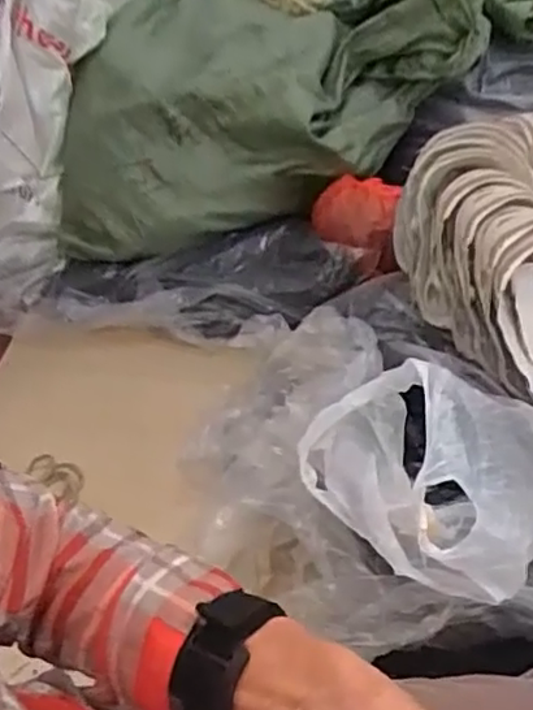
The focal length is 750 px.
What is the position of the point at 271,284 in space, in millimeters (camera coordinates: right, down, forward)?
(11, -115, 1289)

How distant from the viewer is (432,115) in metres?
1.512

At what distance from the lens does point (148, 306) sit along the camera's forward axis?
1373mm

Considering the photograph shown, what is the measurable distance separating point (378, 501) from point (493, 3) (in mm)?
1053

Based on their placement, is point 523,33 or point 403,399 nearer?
point 403,399

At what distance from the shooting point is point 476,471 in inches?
26.93

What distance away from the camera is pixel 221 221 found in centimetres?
135.0

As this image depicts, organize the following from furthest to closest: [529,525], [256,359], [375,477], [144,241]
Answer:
[144,241]
[256,359]
[375,477]
[529,525]

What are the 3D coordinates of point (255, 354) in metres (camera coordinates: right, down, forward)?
(-0.016, 0.003, 1.268)

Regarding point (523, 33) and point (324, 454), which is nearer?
point (324, 454)

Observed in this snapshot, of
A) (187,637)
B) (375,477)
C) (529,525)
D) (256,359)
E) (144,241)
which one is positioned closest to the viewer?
(187,637)

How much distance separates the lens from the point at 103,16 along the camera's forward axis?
1456 millimetres

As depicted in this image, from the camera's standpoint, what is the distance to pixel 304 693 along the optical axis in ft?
0.963

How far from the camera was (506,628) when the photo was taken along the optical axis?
0.778 m

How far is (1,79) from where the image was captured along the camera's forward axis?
129.0 centimetres

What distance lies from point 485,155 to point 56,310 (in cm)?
80.0

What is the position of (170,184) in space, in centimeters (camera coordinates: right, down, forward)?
(-16.8, -30.2, 140.6)

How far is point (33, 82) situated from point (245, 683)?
125.4cm

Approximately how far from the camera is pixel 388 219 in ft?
3.895

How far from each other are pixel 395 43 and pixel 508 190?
25.01 inches

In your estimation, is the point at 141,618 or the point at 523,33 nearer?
the point at 141,618

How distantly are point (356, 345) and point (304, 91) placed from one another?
2.194ft

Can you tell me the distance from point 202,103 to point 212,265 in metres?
0.282
